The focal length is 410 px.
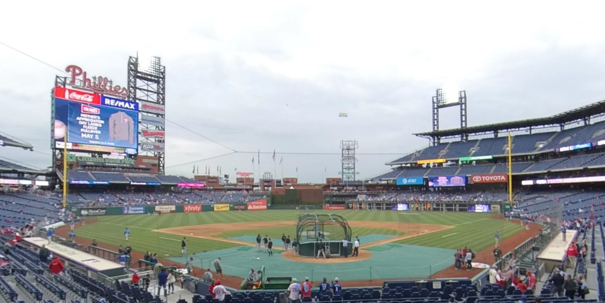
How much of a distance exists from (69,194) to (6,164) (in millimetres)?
14472

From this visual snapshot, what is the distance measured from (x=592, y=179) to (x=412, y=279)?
50359mm

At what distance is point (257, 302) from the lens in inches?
598

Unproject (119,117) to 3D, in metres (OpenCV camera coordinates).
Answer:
(-31.59, -5.56, 73.42)

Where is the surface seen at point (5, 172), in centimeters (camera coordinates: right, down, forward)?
(-4185, 315, 5971)

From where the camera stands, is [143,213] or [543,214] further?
[143,213]

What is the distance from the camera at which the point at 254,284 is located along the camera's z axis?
60.6ft

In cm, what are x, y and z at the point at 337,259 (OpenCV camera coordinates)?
(234, 725, 2695)

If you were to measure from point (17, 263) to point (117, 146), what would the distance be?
5529 centimetres

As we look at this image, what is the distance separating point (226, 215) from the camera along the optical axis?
6178 cm

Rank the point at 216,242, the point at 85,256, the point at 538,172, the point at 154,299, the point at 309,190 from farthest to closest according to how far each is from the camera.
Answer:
the point at 309,190
the point at 538,172
the point at 216,242
the point at 85,256
the point at 154,299

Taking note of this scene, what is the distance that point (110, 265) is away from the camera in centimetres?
1866

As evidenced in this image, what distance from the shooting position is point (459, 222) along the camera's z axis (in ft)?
158

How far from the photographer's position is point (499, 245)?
30029mm

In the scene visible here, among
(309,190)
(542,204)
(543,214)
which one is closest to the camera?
(543,214)

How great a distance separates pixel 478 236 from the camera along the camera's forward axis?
3560 cm

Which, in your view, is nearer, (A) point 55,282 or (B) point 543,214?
(A) point 55,282

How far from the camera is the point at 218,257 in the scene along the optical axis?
1096 inches

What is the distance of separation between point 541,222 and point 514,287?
33.1m

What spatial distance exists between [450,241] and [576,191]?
4181cm

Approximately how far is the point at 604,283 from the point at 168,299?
734 inches

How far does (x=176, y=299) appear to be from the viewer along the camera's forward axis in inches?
690

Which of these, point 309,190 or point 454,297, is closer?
point 454,297
